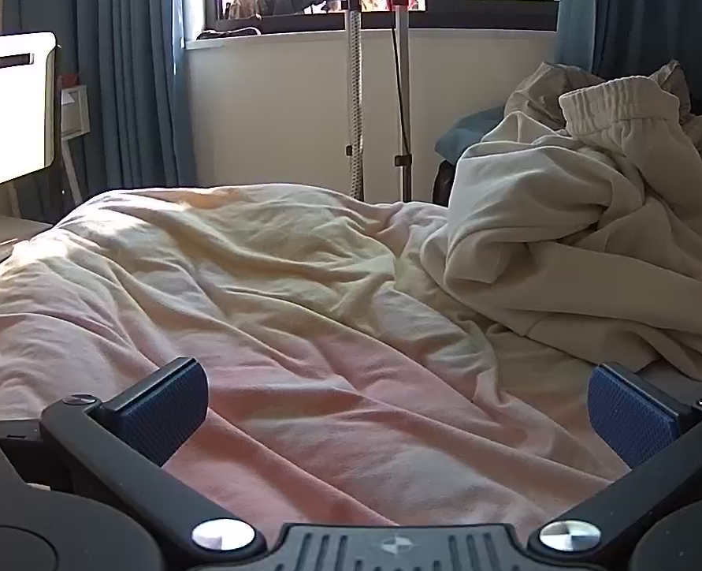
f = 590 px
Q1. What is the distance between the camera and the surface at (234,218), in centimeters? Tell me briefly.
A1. Measured from the camera, the surface at (234,218) is 60.7 centimeters away.

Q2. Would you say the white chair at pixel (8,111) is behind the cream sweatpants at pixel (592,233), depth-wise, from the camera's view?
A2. yes

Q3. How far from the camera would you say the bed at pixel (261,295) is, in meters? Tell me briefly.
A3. From the viewpoint of this photo, the bed at pixel (261,295) is 0.489 meters away.

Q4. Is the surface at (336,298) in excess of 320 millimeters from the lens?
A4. yes

